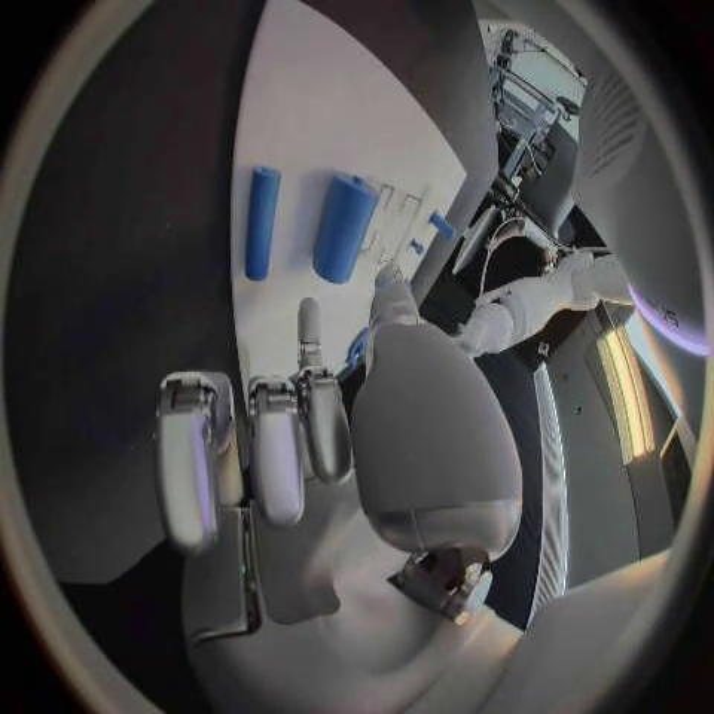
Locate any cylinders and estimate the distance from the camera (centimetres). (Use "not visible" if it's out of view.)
(344,225), 11.5cm
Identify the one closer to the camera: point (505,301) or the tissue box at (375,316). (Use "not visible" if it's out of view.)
not visible
